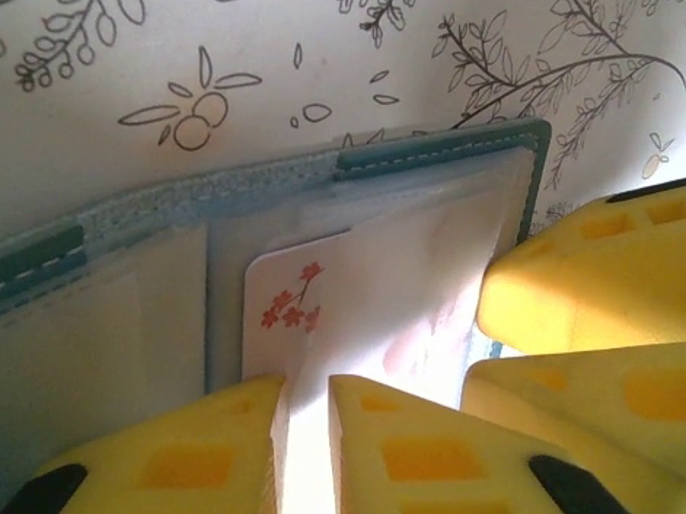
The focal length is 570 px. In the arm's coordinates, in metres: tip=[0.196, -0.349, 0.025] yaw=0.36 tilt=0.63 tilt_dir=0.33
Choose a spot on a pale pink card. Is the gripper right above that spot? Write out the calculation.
Pale pink card: pixel (312, 315)
Where the gripper would land: (298, 389)
Error right in the image ≈ 0.004 m
Error up in the image ≈ 0.013 m
Image right, in the arm's axes = (cos(yaw), sin(yaw)) = (cos(0.36), sin(0.36)) = (0.936, 0.352)
Image up, in the arm's axes = (-sin(yaw), cos(yaw)) = (-0.352, 0.936)
Move = error right × image right + error up × image up = 0.004 × (0.936, 0.352) + 0.013 × (-0.352, 0.936) = (-0.001, 0.014) m
Target = tip + move = (0.196, -0.349) + (-0.001, 0.014) = (0.195, -0.335) m
Distance to move = √((-0.001)² + 0.014²) = 0.014 m
Lined up (within 0.02 m)? 0.014 < 0.02, so yes
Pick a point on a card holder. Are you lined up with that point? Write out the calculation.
Card holder: pixel (436, 150)
Where the gripper would land: (298, 389)
Error right in the image ≈ 0.037 m
Error up in the image ≈ 0.032 m
Image right, in the arm's axes = (cos(yaw), sin(yaw)) = (cos(0.36), sin(0.36)) = (0.936, 0.352)
Image up, in the arm's axes = (-sin(yaw), cos(yaw)) = (-0.352, 0.936)
Move = error right × image right + error up × image up = 0.037 × (0.936, 0.352) + 0.032 × (-0.352, 0.936) = (0.023, 0.043) m
Target = tip + move = (0.196, -0.349) + (0.023, 0.043) = (0.219, -0.306) m
Distance to move = √(0.023² + 0.043²) = 0.049 m
Lined up (within 0.02 m)? 0.049 ≥ 0.02, so no
